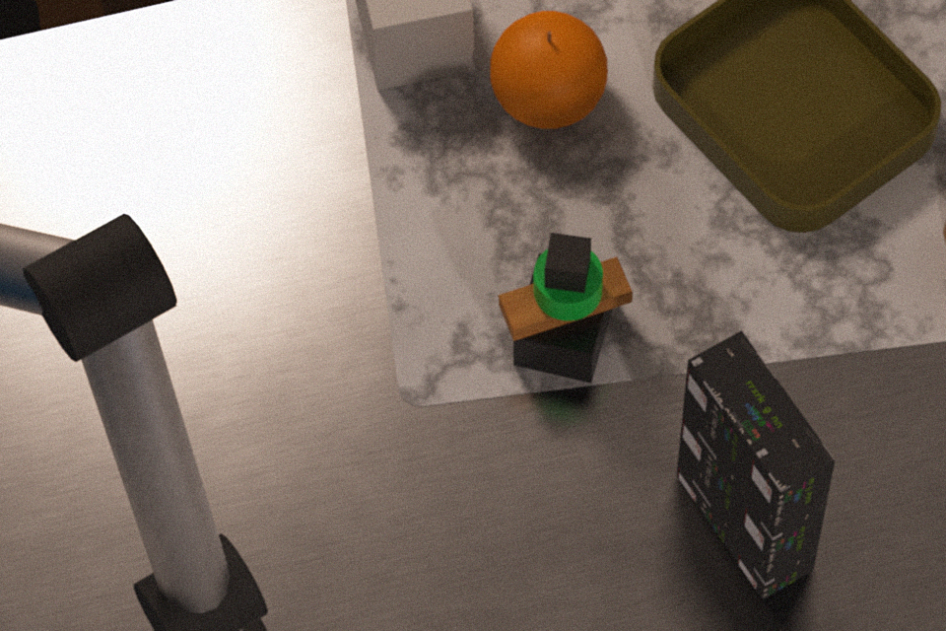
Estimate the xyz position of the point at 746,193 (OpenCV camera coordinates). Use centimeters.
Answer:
(18.3, -8.2, 226.2)

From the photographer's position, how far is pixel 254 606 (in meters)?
2.002

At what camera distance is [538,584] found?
2.141m

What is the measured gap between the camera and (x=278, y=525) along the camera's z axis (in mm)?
2162

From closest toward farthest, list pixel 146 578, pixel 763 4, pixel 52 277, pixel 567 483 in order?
pixel 52 277
pixel 146 578
pixel 567 483
pixel 763 4

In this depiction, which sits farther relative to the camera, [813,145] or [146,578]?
[813,145]

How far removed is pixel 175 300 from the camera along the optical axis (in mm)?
1750

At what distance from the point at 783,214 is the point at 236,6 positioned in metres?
0.412

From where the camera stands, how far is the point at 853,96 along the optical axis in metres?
2.300

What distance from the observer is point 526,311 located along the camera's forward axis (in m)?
2.168

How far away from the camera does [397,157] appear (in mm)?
2286

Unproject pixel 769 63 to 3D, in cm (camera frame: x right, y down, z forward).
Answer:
(20.3, -17.3, 231.3)

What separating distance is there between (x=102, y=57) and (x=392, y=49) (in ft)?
0.686

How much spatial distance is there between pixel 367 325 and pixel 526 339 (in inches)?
4.62

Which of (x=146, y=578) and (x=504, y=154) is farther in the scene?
(x=504, y=154)

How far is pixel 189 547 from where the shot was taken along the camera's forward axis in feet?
6.335

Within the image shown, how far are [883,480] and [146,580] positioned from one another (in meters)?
0.491
